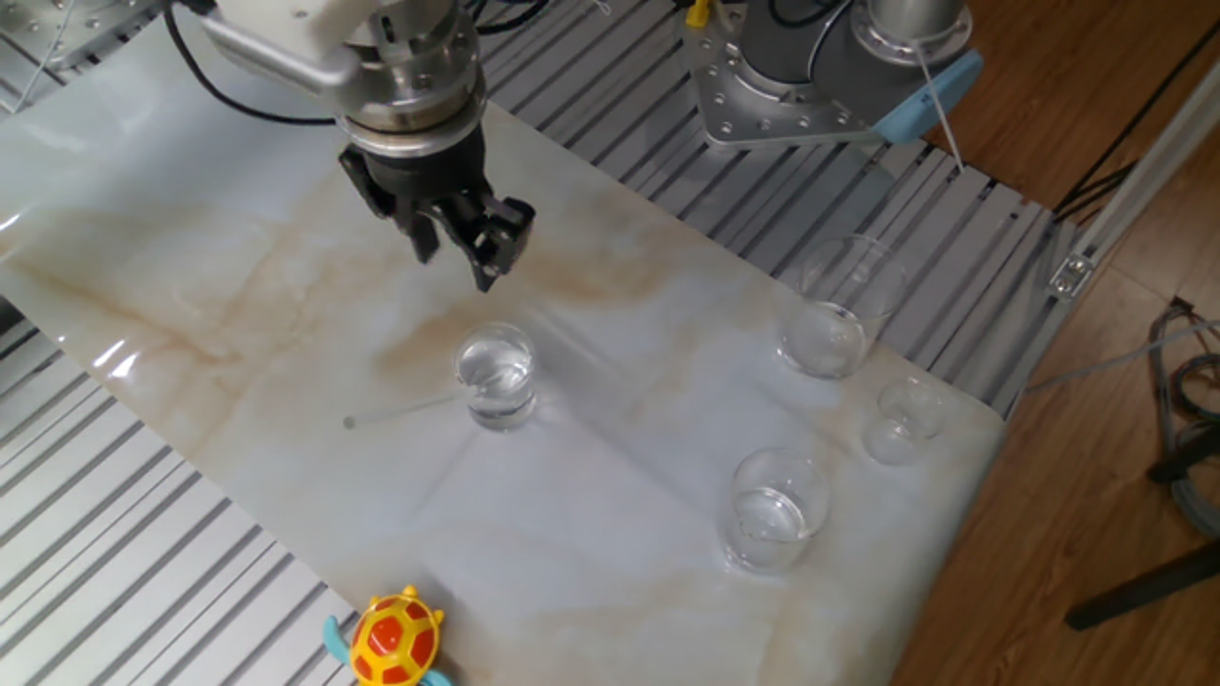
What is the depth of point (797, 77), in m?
0.983
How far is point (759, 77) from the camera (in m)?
1.003
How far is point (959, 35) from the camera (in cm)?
82.2
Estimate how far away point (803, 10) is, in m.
0.907
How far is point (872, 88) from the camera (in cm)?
87.5
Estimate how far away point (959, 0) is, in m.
0.774
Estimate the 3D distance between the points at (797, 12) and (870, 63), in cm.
10.8
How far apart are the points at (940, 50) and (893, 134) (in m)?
0.096
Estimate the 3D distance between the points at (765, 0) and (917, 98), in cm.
19.6
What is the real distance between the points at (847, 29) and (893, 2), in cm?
9.7
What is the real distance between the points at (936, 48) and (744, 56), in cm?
24.8
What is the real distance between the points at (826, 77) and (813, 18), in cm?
6.1
